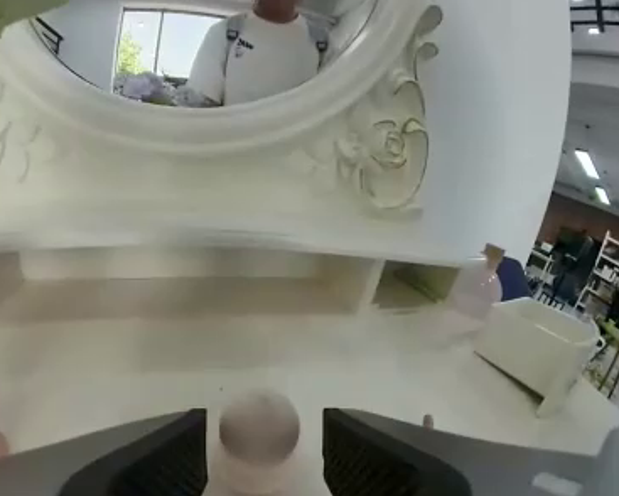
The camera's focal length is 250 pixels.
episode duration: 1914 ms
Q1. Estimate the extra distance from the camera to the point at (376, 235) compared with the point at (80, 368). Report lengths in inches. Round it.
A1. around 6 inches

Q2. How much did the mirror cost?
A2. Can't tell the mirror's price from a photo.

Q3. Need to know the nearer one: the point at (218, 164) or the point at (255, 387).
A3. the point at (255, 387)

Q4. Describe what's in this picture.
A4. A gripper's two dark jaws are at a pinkish round-topped object on a cream vanity with an ornate mirror, with a corked bottle and a white container off to the right.

Q5. How much distance separates the camera from the small pink bottle at (479, 280), in inches? Round it.
A5. around 14 inches

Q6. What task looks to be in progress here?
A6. Picking up or placing a small item on a vanity

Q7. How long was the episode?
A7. 1914 ms

Q8. distance the point at (49, 237) and the small pink bottle at (479, 280)
Report lengths in inches. Round it.
A8. around 19 inches

